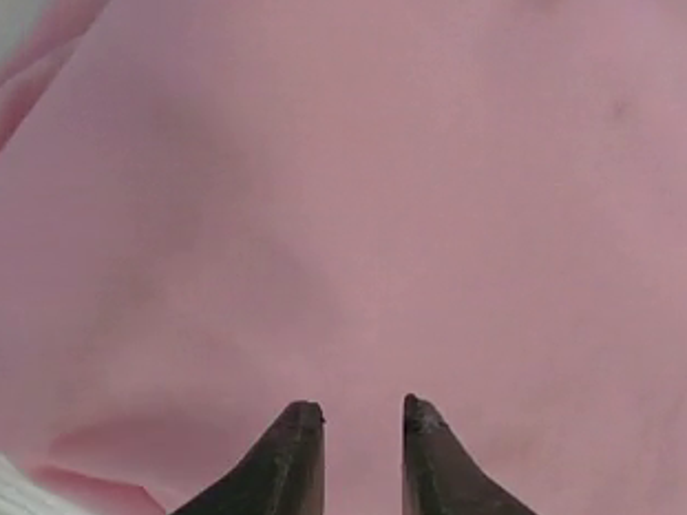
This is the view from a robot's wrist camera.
> i need the depth for point (129, 339)
19.4 centimeters.
> How much distance separates the camera from point (632, 62)?
22.4 centimeters.
> Of point (674, 418) and point (252, 153), which one is farther from the camera?
Point (674, 418).
> Point (204, 272) is how far from the camera?
20.3 centimeters.
> Distance of point (303, 3) from the lens?
20.4 centimeters.
> Point (58, 374) — depth?
19.0 centimeters.
